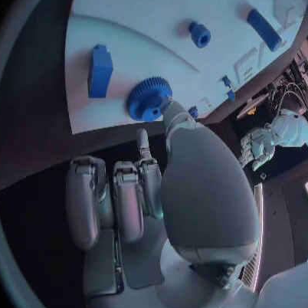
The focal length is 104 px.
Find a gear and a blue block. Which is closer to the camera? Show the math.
Gear: pixel (149, 98), depth ≈ 11.0 cm
Blue block: pixel (100, 70), depth ≈ 4.2 cm
Compare the depths: 4.2 < 11.0
Closer to the camera: blue block
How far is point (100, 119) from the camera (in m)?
0.112
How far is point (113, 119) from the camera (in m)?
0.127
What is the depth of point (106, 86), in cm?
5.4
